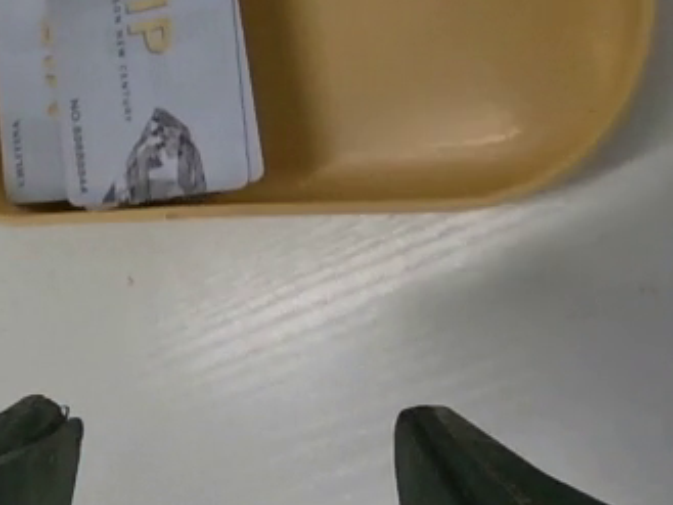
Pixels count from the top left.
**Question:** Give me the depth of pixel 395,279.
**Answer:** 0.239 metres.

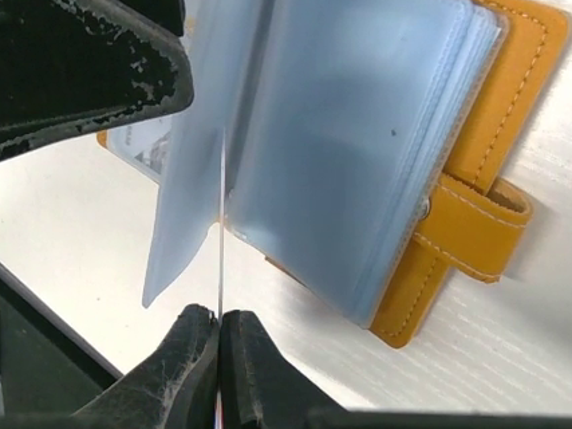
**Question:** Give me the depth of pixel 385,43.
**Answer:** 0.160 metres.

